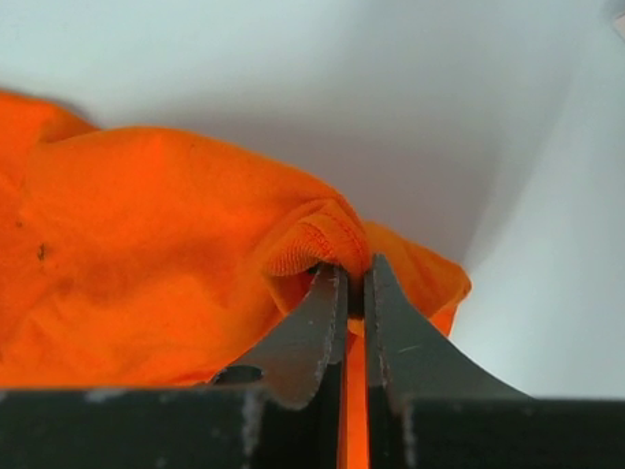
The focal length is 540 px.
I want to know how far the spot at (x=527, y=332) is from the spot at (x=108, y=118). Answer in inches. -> 10.4 inches
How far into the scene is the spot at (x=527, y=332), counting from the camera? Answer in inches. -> 10.8 inches
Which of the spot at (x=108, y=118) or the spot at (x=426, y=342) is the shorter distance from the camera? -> the spot at (x=426, y=342)
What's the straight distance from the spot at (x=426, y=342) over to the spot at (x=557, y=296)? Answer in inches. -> 8.3 inches
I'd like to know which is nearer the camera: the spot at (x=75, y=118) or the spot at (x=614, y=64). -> the spot at (x=614, y=64)
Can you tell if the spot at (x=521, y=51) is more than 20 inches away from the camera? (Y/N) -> N
